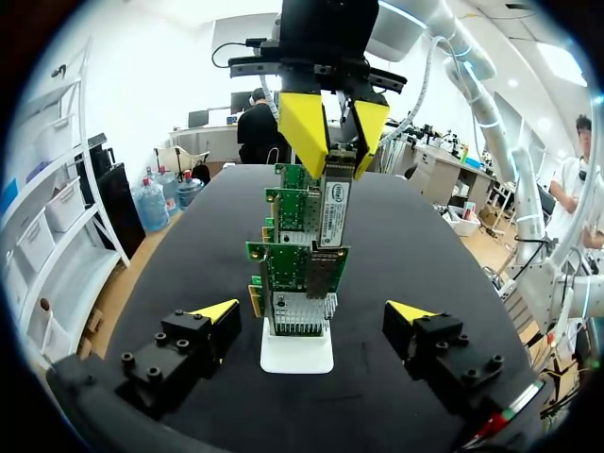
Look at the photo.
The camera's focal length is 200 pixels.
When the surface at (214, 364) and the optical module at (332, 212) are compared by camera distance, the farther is the optical module at (332, 212).
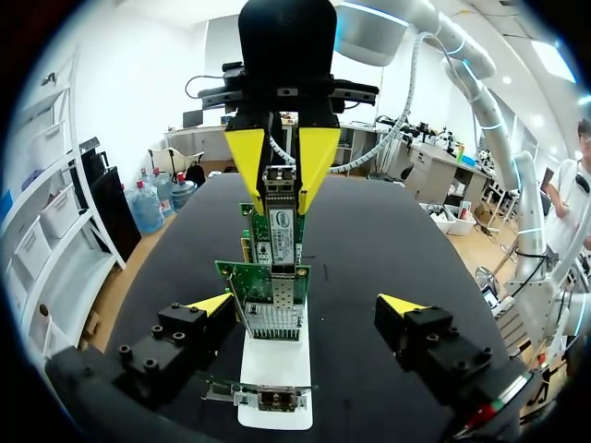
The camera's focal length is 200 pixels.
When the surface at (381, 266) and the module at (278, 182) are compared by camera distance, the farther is the surface at (381, 266).
